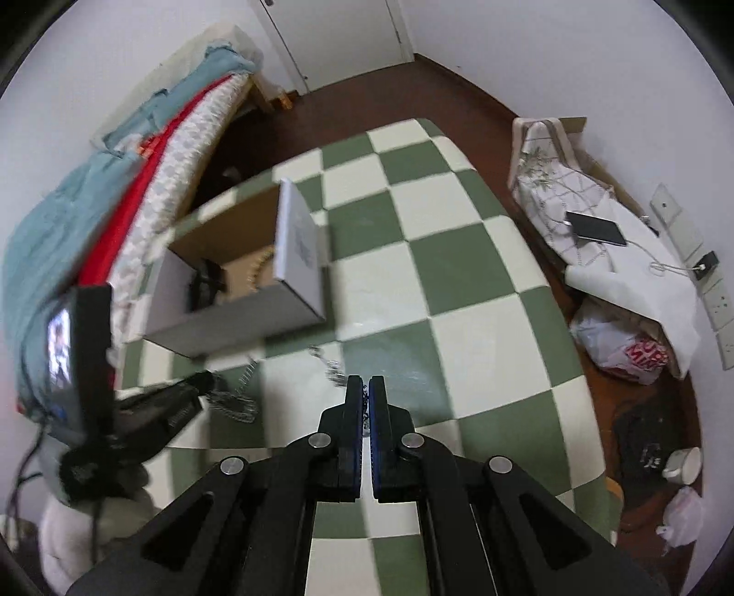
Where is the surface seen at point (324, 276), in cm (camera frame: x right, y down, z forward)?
(-3.8, -3.3, 26.6)

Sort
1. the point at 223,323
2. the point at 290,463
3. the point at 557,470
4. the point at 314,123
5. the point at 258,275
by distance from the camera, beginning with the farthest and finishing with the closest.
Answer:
the point at 314,123 → the point at 258,275 → the point at 223,323 → the point at 557,470 → the point at 290,463

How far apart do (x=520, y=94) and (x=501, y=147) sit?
26.2 cm

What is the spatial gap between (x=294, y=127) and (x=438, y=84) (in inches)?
36.14

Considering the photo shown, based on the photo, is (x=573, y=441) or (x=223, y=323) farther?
(x=223, y=323)

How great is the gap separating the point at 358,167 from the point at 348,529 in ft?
1.257

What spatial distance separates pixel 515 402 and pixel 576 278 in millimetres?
413

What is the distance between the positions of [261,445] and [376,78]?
2.188 m

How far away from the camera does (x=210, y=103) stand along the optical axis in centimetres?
88.0

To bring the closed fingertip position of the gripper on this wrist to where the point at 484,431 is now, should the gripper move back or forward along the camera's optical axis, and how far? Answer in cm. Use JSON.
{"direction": "forward", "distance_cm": 4.3}

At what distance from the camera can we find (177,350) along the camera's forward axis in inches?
10.05

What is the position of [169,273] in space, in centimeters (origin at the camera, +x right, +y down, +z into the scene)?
(-22.9, -4.5, 27.4)

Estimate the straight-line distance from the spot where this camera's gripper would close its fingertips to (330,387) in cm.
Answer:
9.7

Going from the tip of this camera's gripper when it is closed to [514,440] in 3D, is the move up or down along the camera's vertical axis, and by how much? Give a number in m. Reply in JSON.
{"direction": "down", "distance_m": 0.053}

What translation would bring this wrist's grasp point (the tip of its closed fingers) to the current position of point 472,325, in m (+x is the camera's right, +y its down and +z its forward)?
(0.081, -0.026, 0.078)

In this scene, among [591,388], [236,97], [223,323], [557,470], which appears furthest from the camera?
[236,97]

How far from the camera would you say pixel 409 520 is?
0.159m

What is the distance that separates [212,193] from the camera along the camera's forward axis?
52.35 inches

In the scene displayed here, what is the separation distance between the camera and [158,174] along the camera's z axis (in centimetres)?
59.9

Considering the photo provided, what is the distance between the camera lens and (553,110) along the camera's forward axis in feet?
1.968

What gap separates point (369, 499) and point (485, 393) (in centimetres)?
11.4

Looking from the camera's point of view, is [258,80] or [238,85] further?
[258,80]

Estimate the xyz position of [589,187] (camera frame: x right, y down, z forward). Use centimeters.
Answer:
(57.0, -31.7, 49.7)

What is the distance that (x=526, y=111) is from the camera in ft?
2.497

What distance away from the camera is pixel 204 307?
275mm

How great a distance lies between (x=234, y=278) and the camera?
0.303 metres

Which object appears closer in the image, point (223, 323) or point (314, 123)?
point (223, 323)
